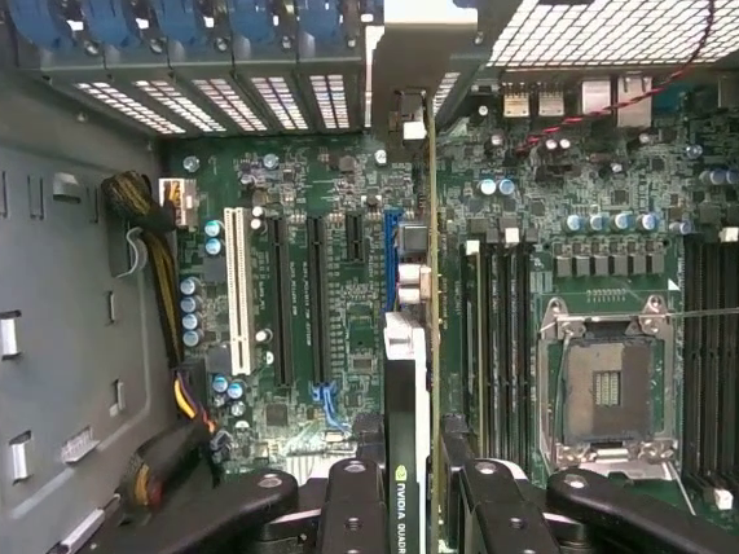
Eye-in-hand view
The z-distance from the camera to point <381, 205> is 0.272 m.
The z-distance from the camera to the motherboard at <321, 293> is 0.271 m.
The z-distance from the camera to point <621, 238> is 0.273 m.
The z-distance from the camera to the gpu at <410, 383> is 0.132 m.
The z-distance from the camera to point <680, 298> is 0.276 m.
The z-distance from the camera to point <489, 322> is 0.274 m.
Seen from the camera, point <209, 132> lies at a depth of 0.260 m.
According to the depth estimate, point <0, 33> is 0.154 m from the camera.
